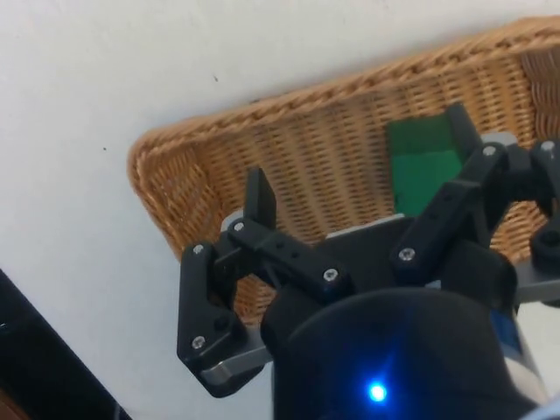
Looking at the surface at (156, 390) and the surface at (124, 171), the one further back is the surface at (156, 390).
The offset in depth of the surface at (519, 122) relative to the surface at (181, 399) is -248 mm.
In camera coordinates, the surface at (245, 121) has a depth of 328 mm.
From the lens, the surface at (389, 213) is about 422 mm away.
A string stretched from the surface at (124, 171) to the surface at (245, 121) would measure 158 mm.
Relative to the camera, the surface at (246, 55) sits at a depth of 373 mm.
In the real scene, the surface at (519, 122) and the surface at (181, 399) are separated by 463 mm, point to point.
